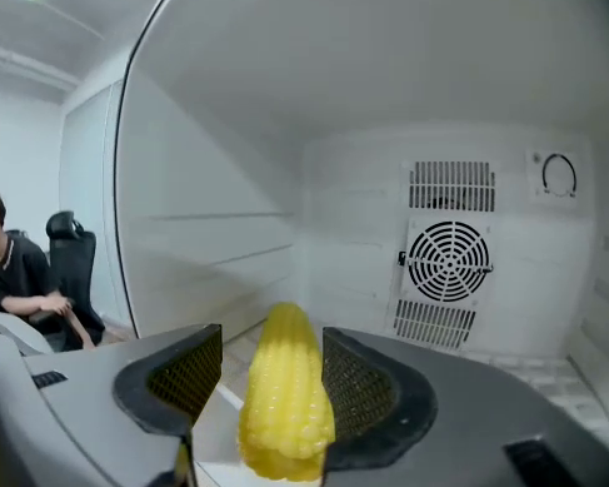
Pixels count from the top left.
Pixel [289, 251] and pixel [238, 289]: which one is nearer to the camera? pixel [238, 289]
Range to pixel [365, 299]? 221 mm
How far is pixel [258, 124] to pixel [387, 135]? 129 mm
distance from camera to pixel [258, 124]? 149 mm
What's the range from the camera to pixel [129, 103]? 70 mm
